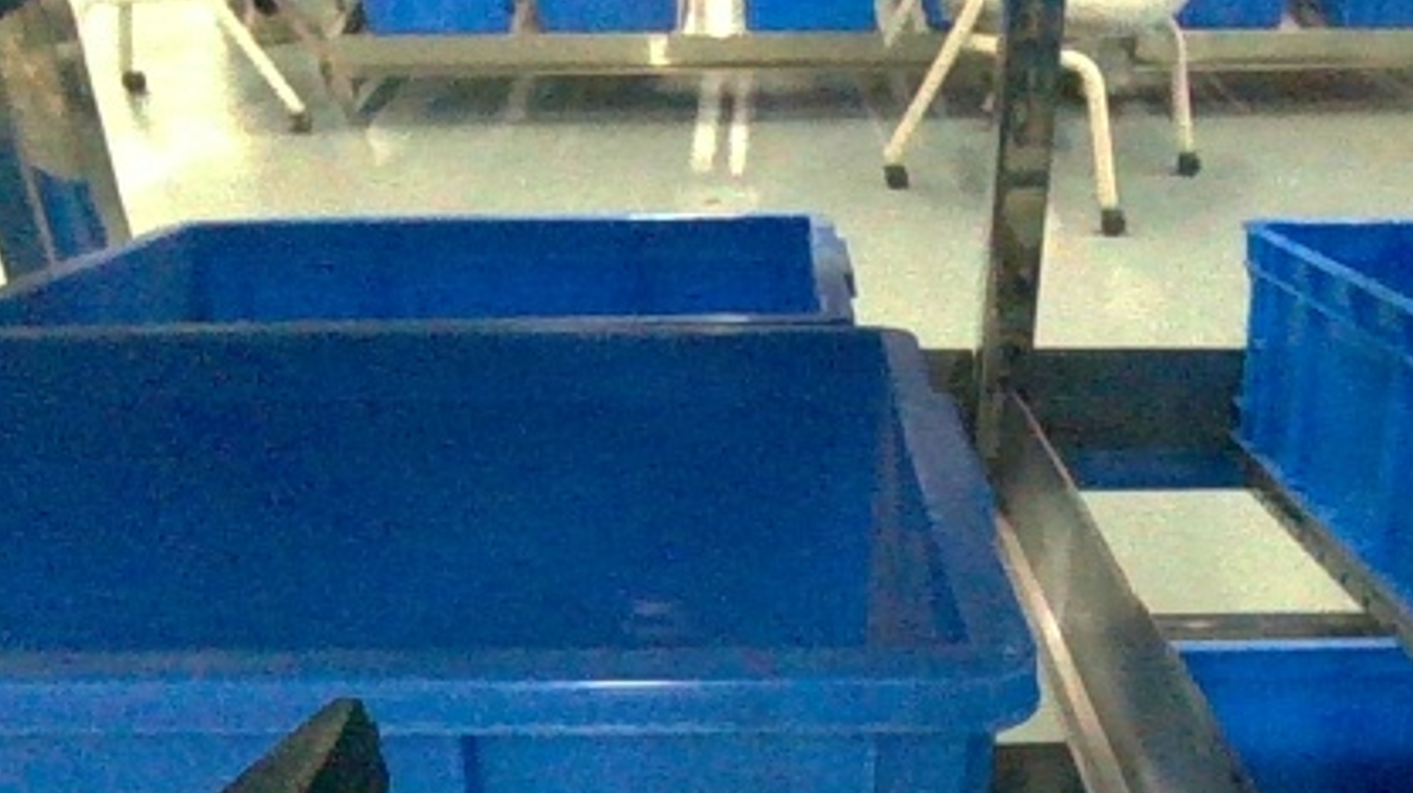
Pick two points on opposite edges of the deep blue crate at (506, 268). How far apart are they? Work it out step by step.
Real size ≈ 48.3 cm
Edges: (48, 271), (848, 267)
Size in the image = √((848 - 48)² + (271 - 267)²) = 800 px
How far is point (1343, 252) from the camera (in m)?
1.015
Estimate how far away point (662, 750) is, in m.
0.330
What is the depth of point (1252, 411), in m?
1.007
